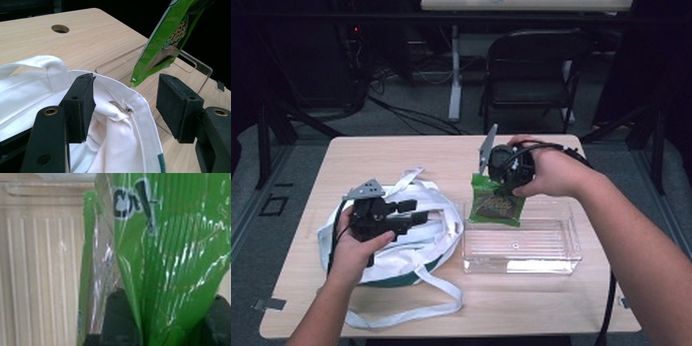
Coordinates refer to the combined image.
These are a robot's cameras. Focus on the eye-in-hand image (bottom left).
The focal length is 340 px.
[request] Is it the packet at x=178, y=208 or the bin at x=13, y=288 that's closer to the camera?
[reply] The packet is closest.
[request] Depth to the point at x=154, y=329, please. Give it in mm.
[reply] The point at x=154, y=329 sits about 79 mm away.
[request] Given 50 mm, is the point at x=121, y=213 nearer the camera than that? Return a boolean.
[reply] False
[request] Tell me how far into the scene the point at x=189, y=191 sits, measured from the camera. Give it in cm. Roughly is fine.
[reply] Maybe 8 cm.
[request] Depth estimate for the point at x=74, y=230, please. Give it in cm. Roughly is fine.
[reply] 30 cm, roughly.
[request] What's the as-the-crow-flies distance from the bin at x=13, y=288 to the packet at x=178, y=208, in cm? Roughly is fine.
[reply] Approximately 24 cm.
